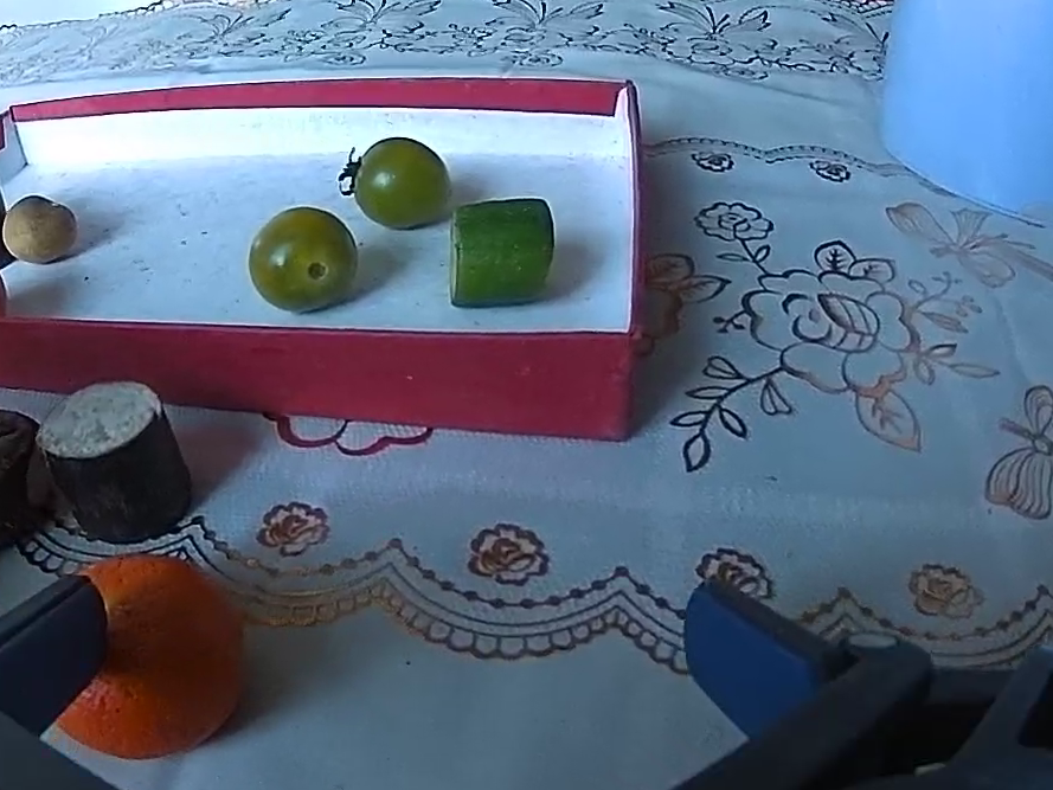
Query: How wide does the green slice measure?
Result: 3.0 centimeters.
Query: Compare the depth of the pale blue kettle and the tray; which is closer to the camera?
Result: The pale blue kettle.
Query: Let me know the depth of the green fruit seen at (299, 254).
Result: 26.4 centimeters.
